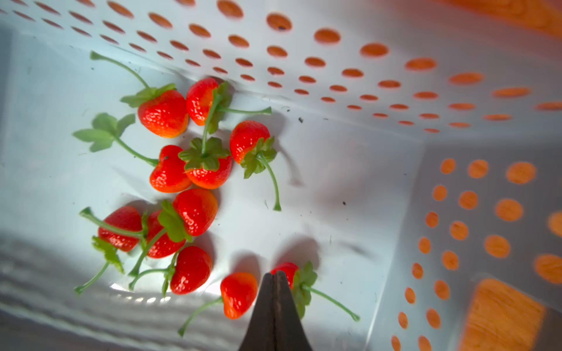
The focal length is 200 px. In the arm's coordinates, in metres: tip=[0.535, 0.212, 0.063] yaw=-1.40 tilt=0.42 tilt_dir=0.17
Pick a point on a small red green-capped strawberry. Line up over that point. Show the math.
Small red green-capped strawberry: at (252, 151)
Spot straight below the gripper: (276, 250)
Gap right in the image ~ -0.015 m
Gap up in the image ~ 0.061 m
Image right, in the arm's axes = (cos(yaw), sin(yaw)) = (cos(-1.40), sin(-1.40)) = (0.170, -0.985)
Image up, in the arm's axes = (-sin(yaw), cos(yaw)) = (0.985, 0.170)
Move = gap right * image right + gap up * image up = -0.015 * (0.170, -0.985) + 0.061 * (0.985, 0.170) = (0.058, 0.025) m
New position = tip + move = (0.535, 0.212) + (0.058, 0.025) = (0.593, 0.237) m
Length of the move = sqrt(0.058**2 + 0.025**2) = 0.063 m
Lined up before moving (within 0.02 m)? 0.063 >= 0.02, so no
